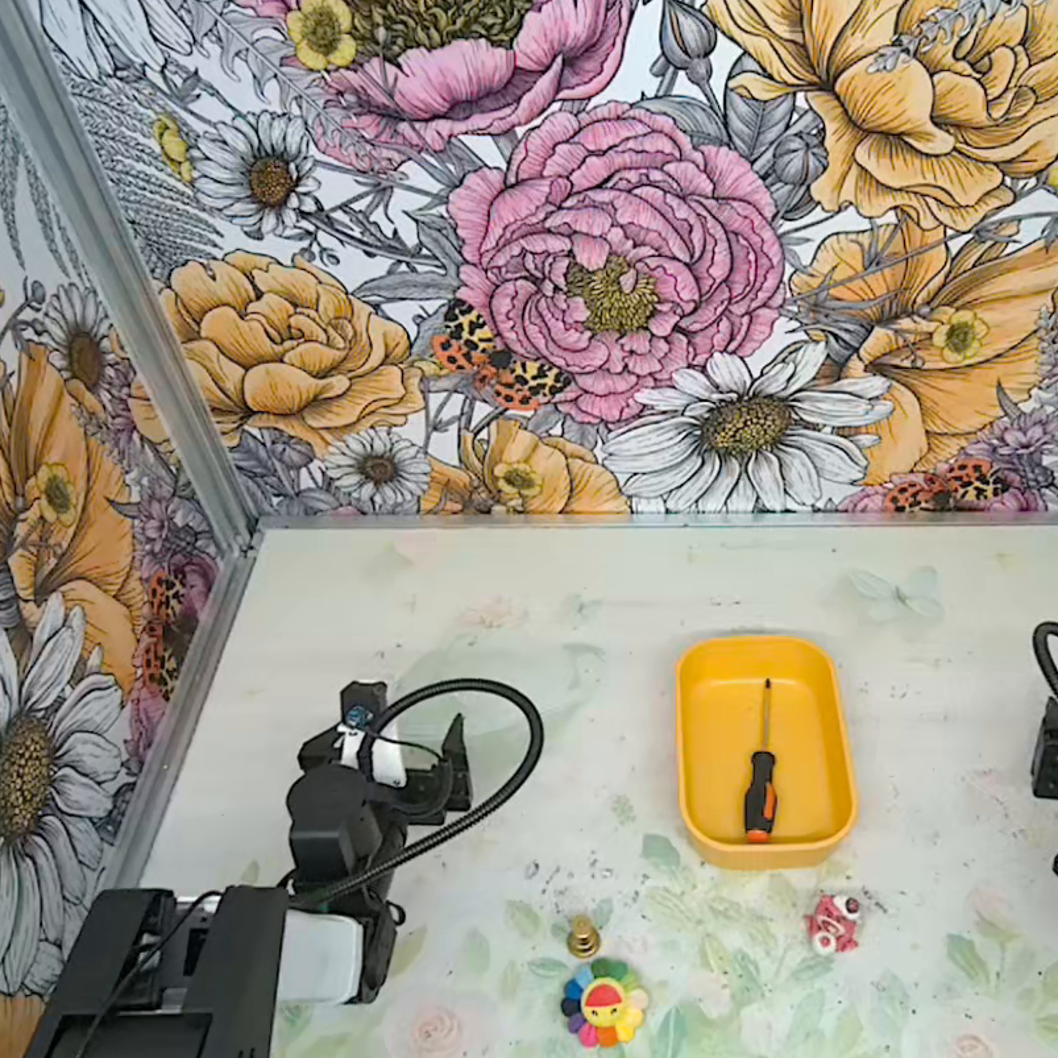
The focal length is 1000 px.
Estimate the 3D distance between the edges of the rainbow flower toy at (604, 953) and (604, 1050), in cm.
7.7
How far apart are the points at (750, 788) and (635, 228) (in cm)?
56.3
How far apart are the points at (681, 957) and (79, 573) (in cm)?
67.0
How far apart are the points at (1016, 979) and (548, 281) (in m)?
0.807
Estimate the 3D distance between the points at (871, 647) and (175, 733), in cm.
77.3
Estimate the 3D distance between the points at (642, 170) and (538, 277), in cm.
15.4
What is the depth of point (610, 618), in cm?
114.2
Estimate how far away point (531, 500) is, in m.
1.267
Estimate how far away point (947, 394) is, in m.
1.142
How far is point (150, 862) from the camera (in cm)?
95.1
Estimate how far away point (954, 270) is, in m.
1.026
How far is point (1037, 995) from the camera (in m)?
0.873
